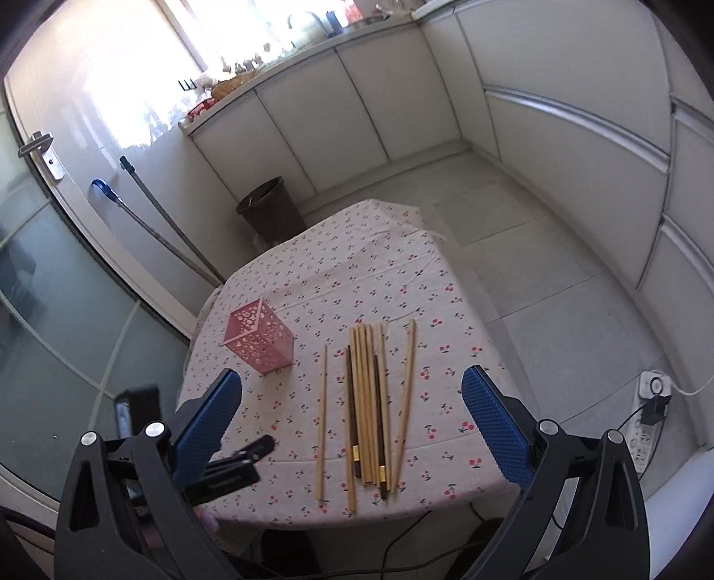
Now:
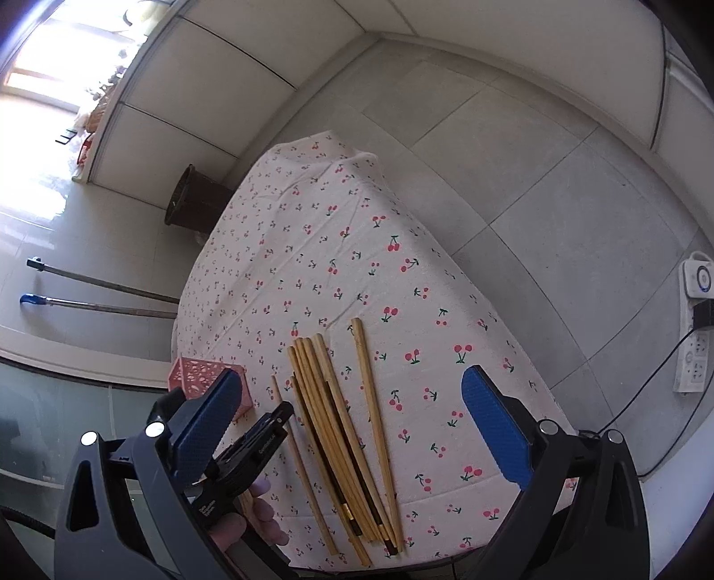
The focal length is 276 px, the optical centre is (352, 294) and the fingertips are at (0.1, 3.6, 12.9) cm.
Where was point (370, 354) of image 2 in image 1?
[415, 343]
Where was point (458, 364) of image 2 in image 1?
[472, 357]
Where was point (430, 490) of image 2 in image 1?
[433, 439]
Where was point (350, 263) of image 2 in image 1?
[417, 290]
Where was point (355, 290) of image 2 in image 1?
[416, 305]
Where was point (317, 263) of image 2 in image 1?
[392, 284]
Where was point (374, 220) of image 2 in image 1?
[440, 271]
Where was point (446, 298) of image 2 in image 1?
[474, 322]
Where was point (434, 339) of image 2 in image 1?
[461, 342]
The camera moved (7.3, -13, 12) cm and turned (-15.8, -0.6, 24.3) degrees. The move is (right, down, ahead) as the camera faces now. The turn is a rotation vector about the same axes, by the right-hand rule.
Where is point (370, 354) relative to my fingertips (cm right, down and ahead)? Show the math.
Same point in image 1: (415, 343)
Lens distortion: small
Without the rotation = (415, 343) rotated by (15.8, 0.6, -24.3) degrees = (417, 238)
Parallax in y = 238 − 354 = -116 px
Pixels from centre = 238 − 294 = -56 px
Depth = (focal length × move down − pixels from centre × move ahead) ÷ parallax = (276 × (-13) − (-56) × 12) ÷ (-116) = (-3588 − (-672)) ÷ (-116) = -2916 ÷ (-116) = 25.1 cm
Right of the camera = (x − centre x) × depth ÷ focal length = (370 − 352) × 25.1 ÷ 276 = 1.6 cm
Down from the camera = (y − centre y) × depth ÷ focal length = (354 − 294) × 25.1 ÷ 276 = 5.5 cm
Offset = (right, down, depth) − fingertips = (1.6, 5.5, 25.1) − (0.1, 3.6, 12.9) = (1.5, 1.9, 12.2) cm
Between the fingers? no
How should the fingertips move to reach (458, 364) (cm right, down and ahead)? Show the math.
Same point in image 1: (472, 357)
Lens distortion: small
Without the rotation = (472, 357) rotated by (15.8, 0.6, -24.3) degrees = (475, 227)
Parallax in y = 227 − 364 = -137 px
Pixels from centre = 227 − 294 = -67 px
Depth = (focal length × move down − pixels from centre × move ahead) ÷ parallax = (276 × (-13) − (-67) × 12) ÷ (-137) = (-3588 − (-804)) ÷ (-137) = -2784 ÷ (-137) = 20.3 cm
Right of the camera ≈ 8.4 cm
Down from the camera ≈ 5.6 cm
Offset = (right, down, depth) − fingertips = (8.4, 5.6, 20.3) − (0.1, 3.6, 12.9) = (8.3, 2.0, 7.4) cm
Between the fingers? no
